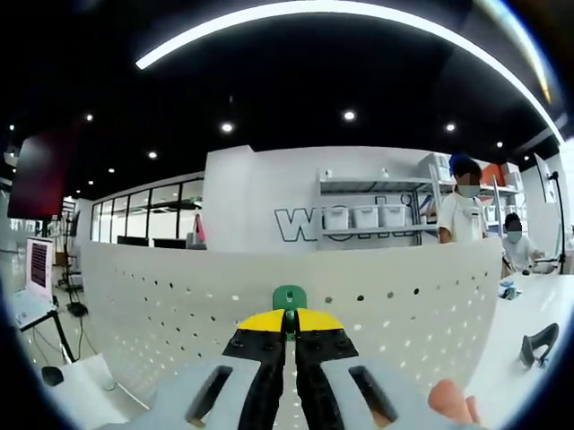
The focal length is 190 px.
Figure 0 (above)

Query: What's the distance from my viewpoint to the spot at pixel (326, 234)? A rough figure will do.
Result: 7 feet
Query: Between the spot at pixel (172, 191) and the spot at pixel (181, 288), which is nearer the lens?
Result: the spot at pixel (181, 288)
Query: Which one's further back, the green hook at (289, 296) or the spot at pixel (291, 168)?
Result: the spot at pixel (291, 168)
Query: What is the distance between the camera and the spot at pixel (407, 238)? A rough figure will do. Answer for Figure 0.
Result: 8 feet
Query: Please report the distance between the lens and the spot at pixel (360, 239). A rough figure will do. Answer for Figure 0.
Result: 8 feet
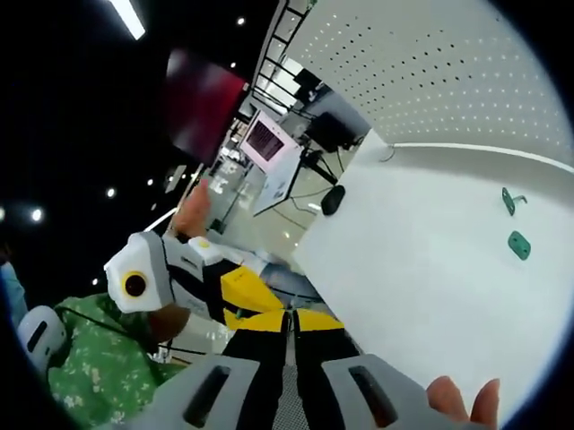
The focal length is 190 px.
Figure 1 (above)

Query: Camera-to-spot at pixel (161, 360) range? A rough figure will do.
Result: 6 feet
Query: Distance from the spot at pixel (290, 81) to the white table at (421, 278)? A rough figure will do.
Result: 18 feet
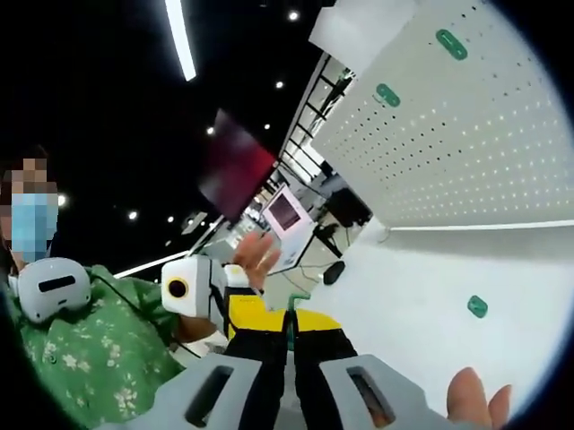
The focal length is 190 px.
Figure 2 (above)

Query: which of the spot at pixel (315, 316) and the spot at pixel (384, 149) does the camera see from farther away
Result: the spot at pixel (384, 149)
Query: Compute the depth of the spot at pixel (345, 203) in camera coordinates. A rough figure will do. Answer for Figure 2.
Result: 9 feet
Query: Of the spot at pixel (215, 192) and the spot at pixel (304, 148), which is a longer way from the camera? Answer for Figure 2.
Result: the spot at pixel (304, 148)
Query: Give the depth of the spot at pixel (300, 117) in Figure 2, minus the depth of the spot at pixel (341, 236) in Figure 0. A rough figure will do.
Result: 7 feet
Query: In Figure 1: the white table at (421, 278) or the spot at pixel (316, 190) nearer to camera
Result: the white table at (421, 278)
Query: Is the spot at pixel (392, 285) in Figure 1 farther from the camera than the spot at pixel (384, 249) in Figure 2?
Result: no
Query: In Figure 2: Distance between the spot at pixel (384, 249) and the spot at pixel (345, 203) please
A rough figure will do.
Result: 7 feet
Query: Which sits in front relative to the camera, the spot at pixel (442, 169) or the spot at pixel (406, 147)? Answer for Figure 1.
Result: the spot at pixel (442, 169)
